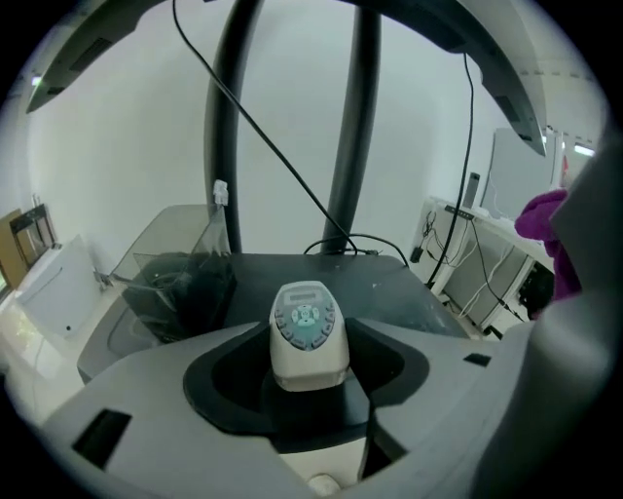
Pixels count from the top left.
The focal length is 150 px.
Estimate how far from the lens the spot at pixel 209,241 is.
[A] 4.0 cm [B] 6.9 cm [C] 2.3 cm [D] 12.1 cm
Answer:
[D] 12.1 cm
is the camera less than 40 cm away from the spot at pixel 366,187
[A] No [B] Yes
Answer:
[A] No
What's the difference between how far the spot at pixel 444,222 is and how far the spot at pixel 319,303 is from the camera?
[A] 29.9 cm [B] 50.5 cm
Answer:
[B] 50.5 cm
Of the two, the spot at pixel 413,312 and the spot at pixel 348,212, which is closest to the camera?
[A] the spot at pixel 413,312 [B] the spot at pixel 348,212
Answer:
[A] the spot at pixel 413,312
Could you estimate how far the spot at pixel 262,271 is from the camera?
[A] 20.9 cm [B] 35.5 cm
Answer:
[A] 20.9 cm
